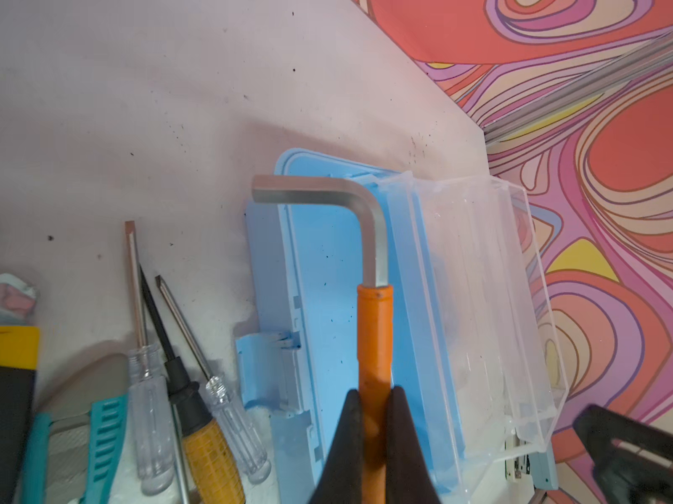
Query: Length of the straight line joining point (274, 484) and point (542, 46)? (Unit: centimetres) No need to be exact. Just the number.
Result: 72
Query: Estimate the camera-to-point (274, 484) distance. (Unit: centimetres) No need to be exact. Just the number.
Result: 21
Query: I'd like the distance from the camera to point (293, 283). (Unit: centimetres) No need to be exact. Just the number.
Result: 17
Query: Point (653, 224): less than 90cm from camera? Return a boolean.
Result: true
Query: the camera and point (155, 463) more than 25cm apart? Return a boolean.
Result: false
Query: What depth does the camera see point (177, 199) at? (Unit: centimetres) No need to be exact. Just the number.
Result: 21
